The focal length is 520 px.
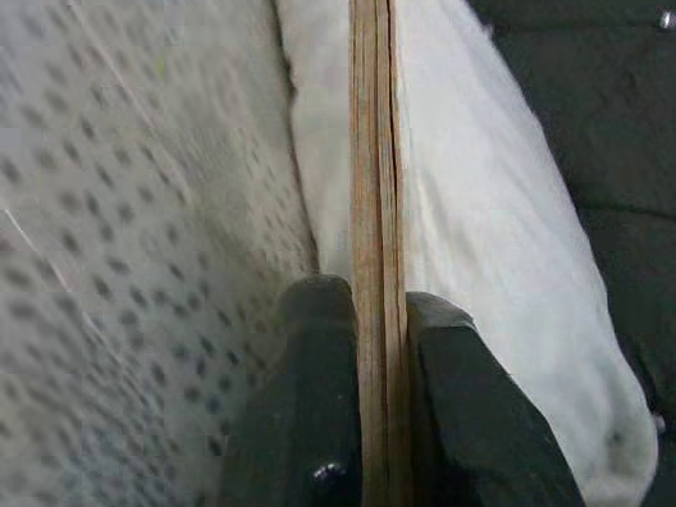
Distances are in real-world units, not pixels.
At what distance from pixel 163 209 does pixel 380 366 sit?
15.5 centimetres

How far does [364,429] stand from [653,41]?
0.728m

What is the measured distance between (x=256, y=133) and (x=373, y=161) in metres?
0.237

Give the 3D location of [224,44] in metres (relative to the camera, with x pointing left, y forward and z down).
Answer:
(0.074, 0.343, -0.136)

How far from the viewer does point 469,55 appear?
374 mm

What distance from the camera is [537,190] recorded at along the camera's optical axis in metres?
0.337

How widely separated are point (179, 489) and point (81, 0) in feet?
0.655

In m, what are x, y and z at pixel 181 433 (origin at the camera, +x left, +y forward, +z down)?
(0.052, 0.171, 0.060)

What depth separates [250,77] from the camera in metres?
0.362

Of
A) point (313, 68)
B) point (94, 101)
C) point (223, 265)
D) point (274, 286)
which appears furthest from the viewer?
point (313, 68)

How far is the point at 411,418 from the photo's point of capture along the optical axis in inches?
2.98

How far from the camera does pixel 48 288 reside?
5.86 inches

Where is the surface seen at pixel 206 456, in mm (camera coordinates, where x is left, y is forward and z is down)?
(45, 176, 70)

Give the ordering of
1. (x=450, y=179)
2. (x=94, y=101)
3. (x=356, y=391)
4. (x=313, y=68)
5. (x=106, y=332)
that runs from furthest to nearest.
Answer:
(x=313, y=68)
(x=450, y=179)
(x=94, y=101)
(x=106, y=332)
(x=356, y=391)

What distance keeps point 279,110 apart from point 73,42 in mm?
189

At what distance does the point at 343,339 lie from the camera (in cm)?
7.3

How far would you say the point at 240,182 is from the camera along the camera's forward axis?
28.3 cm

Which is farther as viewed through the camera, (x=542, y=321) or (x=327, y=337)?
(x=542, y=321)

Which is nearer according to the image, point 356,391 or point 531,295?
point 356,391

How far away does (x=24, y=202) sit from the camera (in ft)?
0.507

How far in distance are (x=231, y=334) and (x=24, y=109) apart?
110mm

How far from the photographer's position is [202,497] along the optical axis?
16.6 cm

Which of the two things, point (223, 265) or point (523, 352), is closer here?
point (223, 265)
